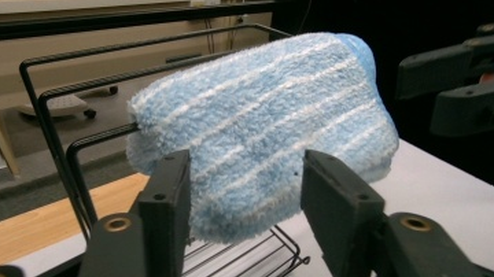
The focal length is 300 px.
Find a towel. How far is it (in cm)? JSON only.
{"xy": [283, 99], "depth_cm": 14.2}
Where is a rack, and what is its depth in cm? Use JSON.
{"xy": [232, 273], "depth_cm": 36.2}
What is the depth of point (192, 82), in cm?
13.5
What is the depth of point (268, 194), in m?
0.130
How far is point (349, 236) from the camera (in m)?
0.072
